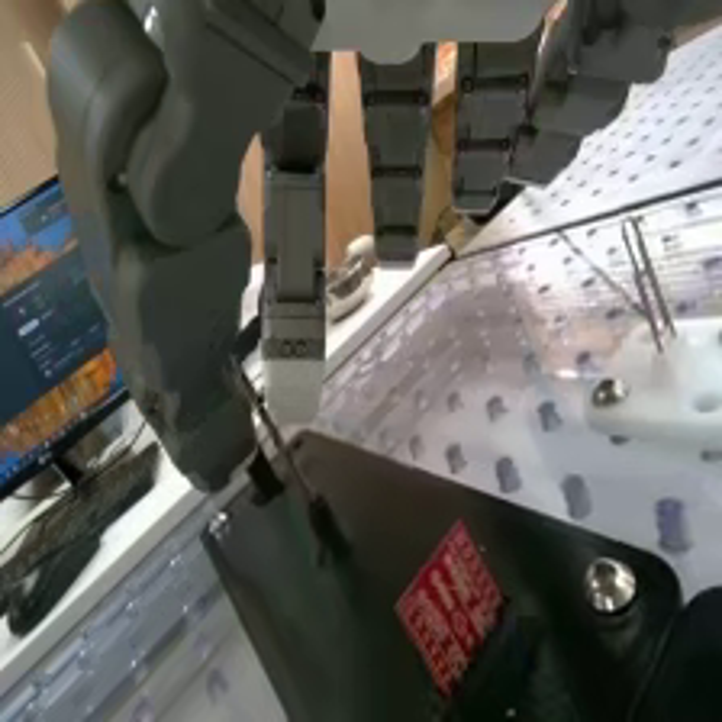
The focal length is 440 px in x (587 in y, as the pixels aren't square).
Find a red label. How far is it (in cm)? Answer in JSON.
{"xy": [452, 604], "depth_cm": 9.0}
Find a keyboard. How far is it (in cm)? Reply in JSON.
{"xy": [40, 585], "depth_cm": 49.0}
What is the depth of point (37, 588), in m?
0.488
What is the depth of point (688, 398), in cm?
11.4
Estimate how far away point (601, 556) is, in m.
0.095
